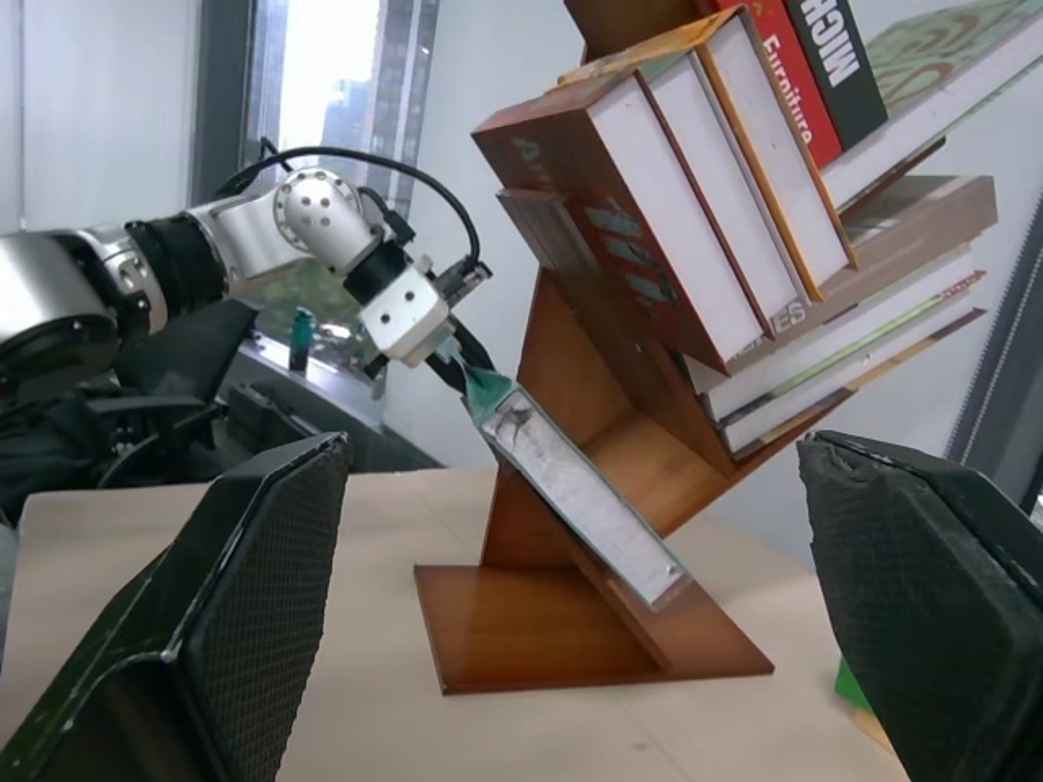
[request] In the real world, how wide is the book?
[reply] A grasp on the book requires a jaw opening of about 3.6cm.
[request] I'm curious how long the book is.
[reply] The physical length of the book comes to roughly 19.0cm.
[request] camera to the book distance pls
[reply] The book sits 38.1cm from the camera.
